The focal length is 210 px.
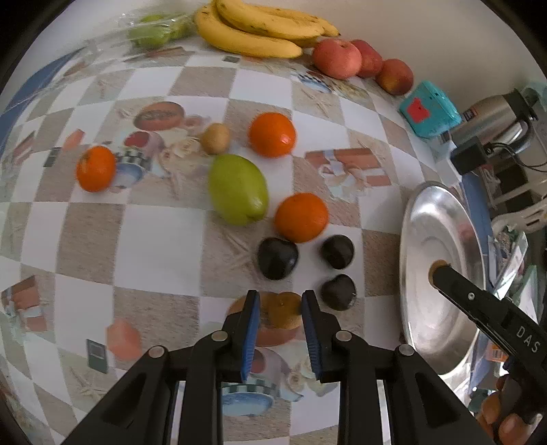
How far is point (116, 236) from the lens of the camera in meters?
0.12

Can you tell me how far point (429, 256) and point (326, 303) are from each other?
162 mm

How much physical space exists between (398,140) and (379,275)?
0.20 metres

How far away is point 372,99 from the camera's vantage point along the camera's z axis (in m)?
0.25

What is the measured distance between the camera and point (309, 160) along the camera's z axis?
18.1cm

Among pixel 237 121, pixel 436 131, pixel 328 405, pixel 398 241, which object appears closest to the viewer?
pixel 328 405

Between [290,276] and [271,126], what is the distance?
11.3 cm

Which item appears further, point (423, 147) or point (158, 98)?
point (423, 147)

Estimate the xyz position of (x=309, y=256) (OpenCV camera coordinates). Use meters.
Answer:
(0.025, 0.012, 0.160)

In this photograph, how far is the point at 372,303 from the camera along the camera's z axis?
0.17m

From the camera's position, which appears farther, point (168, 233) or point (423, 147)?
point (423, 147)

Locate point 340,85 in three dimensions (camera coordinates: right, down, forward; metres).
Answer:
(0.093, -0.227, 0.233)

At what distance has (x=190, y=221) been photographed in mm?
141

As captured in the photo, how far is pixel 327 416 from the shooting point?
13.1cm

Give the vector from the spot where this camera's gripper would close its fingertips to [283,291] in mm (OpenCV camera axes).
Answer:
(5, 2, 18)

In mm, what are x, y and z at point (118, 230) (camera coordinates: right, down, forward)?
(-117, -7, 123)

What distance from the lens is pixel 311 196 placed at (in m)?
0.14

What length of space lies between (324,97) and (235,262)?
22.2 centimetres

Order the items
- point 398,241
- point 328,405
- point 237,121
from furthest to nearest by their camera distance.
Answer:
point 398,241
point 237,121
point 328,405

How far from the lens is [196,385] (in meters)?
0.05

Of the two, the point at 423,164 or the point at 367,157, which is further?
the point at 423,164

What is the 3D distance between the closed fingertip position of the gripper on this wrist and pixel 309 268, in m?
0.04

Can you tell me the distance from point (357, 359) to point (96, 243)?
0.18 m

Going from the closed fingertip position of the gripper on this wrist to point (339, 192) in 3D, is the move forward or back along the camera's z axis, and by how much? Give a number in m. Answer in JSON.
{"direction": "forward", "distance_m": 0.052}

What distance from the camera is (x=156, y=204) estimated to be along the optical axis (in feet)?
0.45

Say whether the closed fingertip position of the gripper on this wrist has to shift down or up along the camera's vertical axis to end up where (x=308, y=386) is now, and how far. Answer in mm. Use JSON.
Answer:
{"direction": "down", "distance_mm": 78}

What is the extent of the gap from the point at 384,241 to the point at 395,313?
0.07 metres
